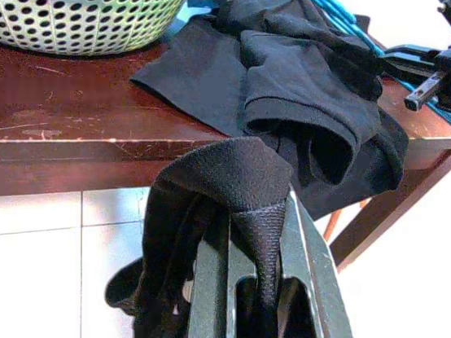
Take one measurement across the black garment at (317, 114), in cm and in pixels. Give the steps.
Actual size ≈ 28.4 cm
Endpoints: (193, 19), (400, 177)
Size in the image = √((400 - 193)² + (177 - 19)²) = 260 px
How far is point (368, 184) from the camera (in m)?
0.328
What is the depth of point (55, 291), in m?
0.763
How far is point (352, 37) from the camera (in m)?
0.361
